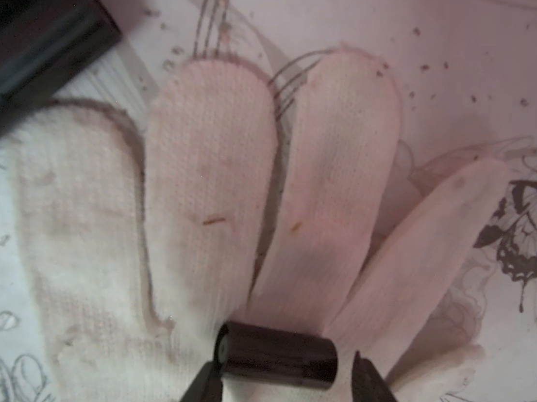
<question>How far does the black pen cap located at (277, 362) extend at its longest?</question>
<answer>Approx. 35 mm.</answer>
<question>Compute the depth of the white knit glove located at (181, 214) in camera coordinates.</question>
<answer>Approx. 88 mm.</answer>
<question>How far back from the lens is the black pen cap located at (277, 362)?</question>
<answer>Approx. 88 mm.</answer>
